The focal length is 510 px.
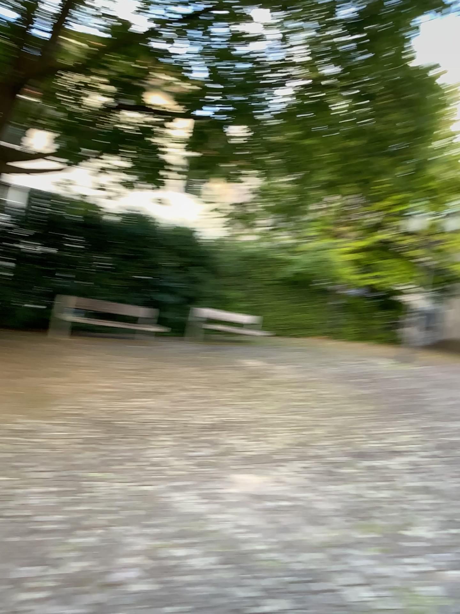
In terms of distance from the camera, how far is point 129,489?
10.1 feet

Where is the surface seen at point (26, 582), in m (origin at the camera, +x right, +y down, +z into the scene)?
(-0.82, 1.14, 2.05)

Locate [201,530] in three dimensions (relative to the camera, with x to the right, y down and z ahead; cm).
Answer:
(-15, 121, 269)

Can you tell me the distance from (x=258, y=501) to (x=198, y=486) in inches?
15.5

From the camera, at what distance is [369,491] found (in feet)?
11.7

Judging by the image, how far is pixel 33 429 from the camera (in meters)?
4.02

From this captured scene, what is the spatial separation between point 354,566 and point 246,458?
59.0 inches

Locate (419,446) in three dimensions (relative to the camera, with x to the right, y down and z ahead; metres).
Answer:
(1.79, 1.37, 4.78)

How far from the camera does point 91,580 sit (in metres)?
2.13

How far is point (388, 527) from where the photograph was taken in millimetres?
3025

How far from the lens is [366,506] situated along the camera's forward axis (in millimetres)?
3312

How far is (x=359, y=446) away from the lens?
4.56 metres

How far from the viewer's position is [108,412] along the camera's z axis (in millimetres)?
4664

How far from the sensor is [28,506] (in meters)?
2.73
